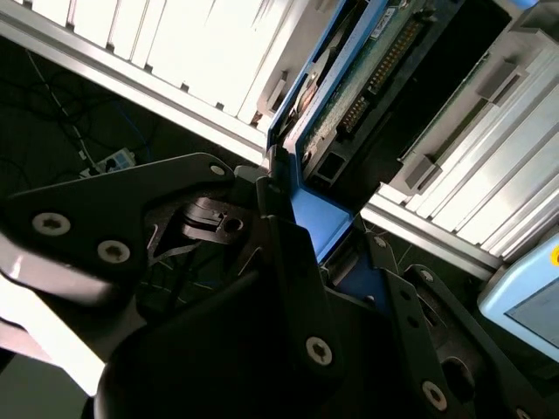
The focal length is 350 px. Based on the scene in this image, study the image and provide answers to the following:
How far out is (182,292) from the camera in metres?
1.62

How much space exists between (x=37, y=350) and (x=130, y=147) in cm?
132.8

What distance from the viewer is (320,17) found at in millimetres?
313

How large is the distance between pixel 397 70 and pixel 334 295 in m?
0.07

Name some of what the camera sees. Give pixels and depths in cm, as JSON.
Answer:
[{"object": "green circuit board", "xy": [349, 105], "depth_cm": 12.0}, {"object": "blue side rail", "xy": [319, 219], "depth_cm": 12.8}]

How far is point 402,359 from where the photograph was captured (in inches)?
2.96

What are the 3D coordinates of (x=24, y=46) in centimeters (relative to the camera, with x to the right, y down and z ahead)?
(-25.2, -16.0, 34.0)

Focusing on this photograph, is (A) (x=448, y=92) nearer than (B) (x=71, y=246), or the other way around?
(B) (x=71, y=246)

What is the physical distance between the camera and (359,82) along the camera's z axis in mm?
121

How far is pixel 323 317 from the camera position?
7.3 centimetres

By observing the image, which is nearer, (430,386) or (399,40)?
(430,386)

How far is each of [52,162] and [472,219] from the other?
1435 millimetres

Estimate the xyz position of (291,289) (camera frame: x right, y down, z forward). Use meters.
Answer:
(0.003, 0.018, 0.076)

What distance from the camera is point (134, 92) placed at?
358 mm

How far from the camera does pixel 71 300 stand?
0.213ft

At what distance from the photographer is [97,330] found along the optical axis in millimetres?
63

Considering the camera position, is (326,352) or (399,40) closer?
(326,352)
